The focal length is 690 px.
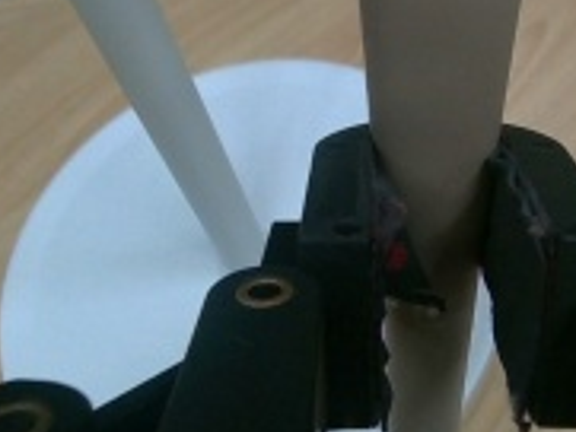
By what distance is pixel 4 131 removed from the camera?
14.45 inches

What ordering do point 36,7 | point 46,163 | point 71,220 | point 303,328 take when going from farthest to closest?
point 36,7, point 46,163, point 71,220, point 303,328

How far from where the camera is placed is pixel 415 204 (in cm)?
9.6

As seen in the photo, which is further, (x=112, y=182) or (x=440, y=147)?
(x=112, y=182)

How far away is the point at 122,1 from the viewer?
0.558ft

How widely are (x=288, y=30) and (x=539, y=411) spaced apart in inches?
11.99

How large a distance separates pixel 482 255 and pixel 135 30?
0.113 m

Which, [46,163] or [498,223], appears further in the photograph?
[46,163]

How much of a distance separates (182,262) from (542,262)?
23.3 cm

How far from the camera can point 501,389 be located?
0.253 m

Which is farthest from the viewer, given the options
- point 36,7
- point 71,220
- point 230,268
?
point 36,7

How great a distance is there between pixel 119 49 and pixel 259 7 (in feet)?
0.676

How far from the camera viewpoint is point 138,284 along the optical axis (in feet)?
0.972

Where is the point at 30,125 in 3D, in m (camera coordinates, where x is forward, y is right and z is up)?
(0.366, -0.130, 0.047)

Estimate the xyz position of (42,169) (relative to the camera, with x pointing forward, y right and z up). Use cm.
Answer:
(35.0, -11.8, 2.3)

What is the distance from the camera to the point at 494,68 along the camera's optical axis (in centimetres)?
8.0

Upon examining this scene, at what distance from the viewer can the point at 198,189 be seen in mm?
236

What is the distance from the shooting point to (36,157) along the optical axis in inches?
13.97

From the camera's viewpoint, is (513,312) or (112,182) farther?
(112,182)

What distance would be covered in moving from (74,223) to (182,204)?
4.8 centimetres

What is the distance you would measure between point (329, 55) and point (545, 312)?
11.22 inches

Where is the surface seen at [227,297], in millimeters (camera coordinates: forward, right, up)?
(74, -6, -8)

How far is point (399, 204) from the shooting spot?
9.5cm
